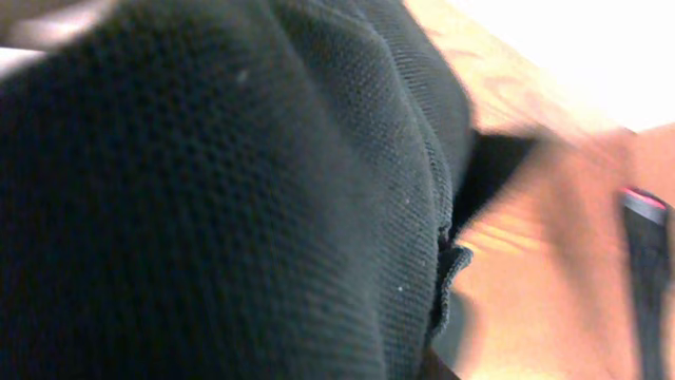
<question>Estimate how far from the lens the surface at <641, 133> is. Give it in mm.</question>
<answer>about 925mm</answer>
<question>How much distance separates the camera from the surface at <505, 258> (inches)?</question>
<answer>about 18.1in</answer>
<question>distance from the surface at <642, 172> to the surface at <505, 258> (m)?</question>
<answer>about 0.747m</answer>
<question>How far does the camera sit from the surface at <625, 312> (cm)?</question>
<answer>about 70.2cm</answer>
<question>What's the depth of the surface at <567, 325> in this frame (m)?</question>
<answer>about 0.537m</answer>
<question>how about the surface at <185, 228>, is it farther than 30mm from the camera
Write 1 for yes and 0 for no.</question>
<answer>1</answer>
